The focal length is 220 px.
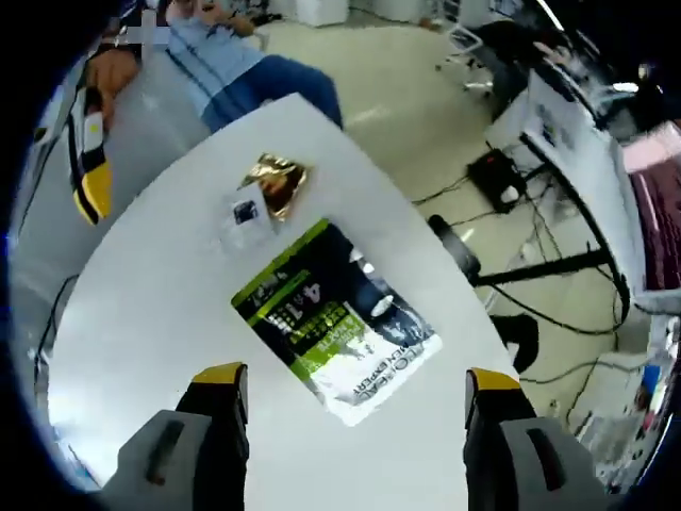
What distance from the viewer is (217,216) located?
0.183 m

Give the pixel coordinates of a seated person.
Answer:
[244, 76]

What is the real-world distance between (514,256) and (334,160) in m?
1.347

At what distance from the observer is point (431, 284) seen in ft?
0.666

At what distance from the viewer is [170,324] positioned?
0.523 ft

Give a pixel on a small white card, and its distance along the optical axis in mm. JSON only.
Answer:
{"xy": [246, 211], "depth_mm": 188}

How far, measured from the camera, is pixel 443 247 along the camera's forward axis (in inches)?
8.34

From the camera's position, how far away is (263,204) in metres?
0.191

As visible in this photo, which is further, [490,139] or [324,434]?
[490,139]

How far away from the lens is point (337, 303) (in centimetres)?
18.5

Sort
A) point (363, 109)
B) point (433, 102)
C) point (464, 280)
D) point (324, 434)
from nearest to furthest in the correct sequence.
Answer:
point (324, 434)
point (464, 280)
point (363, 109)
point (433, 102)

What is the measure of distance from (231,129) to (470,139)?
4.961ft

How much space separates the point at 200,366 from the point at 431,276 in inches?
9.32

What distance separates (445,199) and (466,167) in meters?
0.305

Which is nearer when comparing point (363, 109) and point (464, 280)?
point (464, 280)

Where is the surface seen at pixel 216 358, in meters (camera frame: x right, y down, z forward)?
(-0.125, 0.082, 0.163)

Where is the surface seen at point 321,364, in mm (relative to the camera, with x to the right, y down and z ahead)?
(-28, 82, 175)

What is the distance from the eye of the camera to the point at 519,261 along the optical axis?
3.698ft

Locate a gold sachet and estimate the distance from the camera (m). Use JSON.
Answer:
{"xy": [277, 180], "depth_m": 0.198}

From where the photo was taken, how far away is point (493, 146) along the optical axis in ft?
3.763
